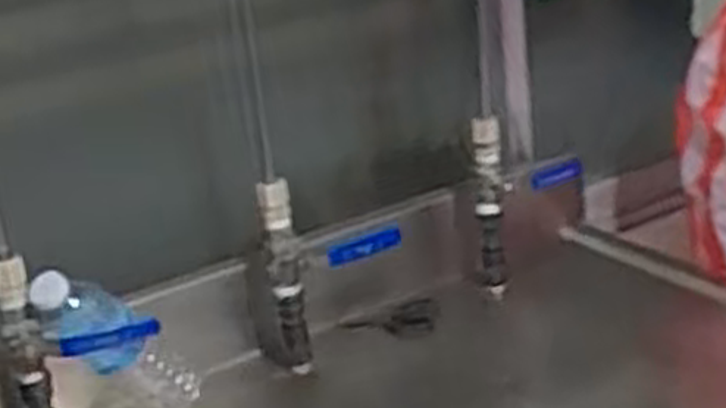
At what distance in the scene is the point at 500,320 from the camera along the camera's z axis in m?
1.291

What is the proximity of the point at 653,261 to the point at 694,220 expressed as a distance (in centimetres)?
6.7

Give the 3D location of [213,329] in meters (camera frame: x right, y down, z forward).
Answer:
(-0.156, 0.132, 1.207)

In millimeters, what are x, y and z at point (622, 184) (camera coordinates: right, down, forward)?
(345, -26, 1494)

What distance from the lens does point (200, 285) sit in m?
1.181

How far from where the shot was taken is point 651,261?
1290mm

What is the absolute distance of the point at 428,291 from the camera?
128.4 centimetres

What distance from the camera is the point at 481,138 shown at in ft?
3.991

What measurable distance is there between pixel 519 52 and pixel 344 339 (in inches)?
14.72

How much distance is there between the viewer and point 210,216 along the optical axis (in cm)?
137.0

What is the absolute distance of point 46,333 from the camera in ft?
3.313

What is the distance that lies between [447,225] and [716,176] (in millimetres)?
300

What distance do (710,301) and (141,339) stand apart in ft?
2.052

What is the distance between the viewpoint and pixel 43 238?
4.556ft

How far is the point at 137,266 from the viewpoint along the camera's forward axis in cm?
140.3

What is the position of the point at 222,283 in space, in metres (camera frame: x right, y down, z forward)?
(-0.143, 0.082, 1.179)
